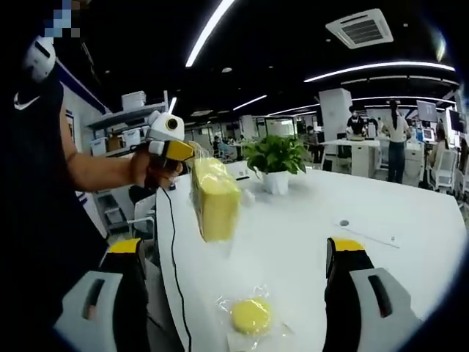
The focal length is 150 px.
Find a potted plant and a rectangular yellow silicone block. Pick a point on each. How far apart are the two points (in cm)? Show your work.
Potted plant: at (277, 155), depth ~ 74.6 cm
Rectangular yellow silicone block: at (217, 193), depth ~ 13.4 cm
Difference across the image ~ 24.5 cm
Depth difference = 74.6 - 13.4 = 61.2 cm
Total distance = sqrt(difference across the image**2 + depth difference**2) = sqrt(24.5**2 + 61.2**2) = 65.9 cm
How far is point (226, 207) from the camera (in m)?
0.14
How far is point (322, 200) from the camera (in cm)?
63.9
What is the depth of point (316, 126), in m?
5.16
